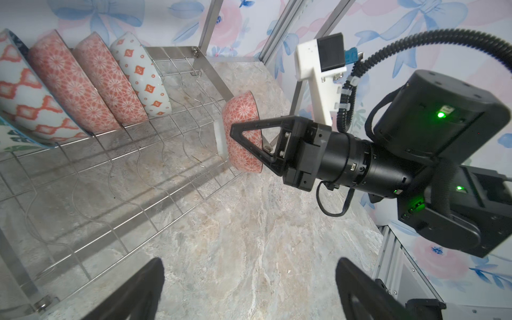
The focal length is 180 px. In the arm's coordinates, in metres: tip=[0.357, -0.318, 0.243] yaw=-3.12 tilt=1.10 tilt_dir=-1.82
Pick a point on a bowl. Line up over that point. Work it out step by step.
Bowl: pixel (128, 52)
Where the gripper would land: (177, 281)
Gap right in the picture ≈ -0.131 m
Gap up in the picture ≈ 0.231 m
Picture right, in the arm's axes = (cos(yaw), sin(yaw)) = (cos(-3.12), sin(-3.12)) = (-1.000, -0.022)
Picture up, in the arm's axes = (-sin(yaw), cos(yaw)) = (0.022, -1.000)
Move = gap right * picture right + gap up * picture up = -0.131 * (-1.000, -0.022) + 0.231 * (0.022, -1.000) = (0.136, -0.228) m
Target = tip + move = (0.357, -0.318) + (0.136, -0.228) = (0.493, -0.546) m
Distance to move = sqrt(0.136^2 + (-0.228)^2) = 0.265 m
Lined up before the move (within 0.02 m)? 0.265 >= 0.02, so no
